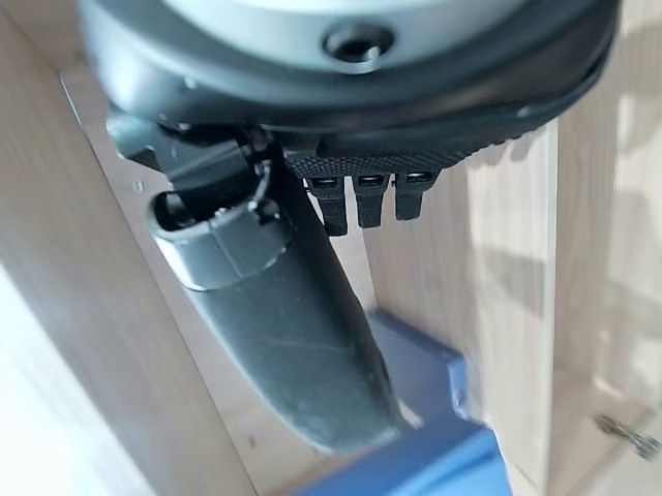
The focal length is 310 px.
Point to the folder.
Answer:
(424,382)

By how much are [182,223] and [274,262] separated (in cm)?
2.0

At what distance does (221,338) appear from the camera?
0.076m

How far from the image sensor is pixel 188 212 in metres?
0.063

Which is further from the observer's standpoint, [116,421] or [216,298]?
[116,421]

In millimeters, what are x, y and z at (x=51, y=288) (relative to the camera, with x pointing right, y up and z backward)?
(-142, -15, -158)

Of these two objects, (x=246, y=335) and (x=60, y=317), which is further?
(x=60, y=317)

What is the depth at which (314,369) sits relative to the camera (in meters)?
0.082

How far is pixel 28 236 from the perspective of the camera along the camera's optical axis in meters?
0.157

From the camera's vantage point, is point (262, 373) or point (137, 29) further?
point (262, 373)

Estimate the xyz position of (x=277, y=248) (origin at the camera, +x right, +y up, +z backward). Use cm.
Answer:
(-1.1, 0.2, -6.4)

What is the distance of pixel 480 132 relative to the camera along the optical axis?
0.055 m

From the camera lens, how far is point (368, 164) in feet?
0.257

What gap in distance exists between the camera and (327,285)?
7.4 cm

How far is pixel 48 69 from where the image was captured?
30.1 centimetres

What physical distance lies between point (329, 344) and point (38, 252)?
0.174 m

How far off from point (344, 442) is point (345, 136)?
3.73 inches
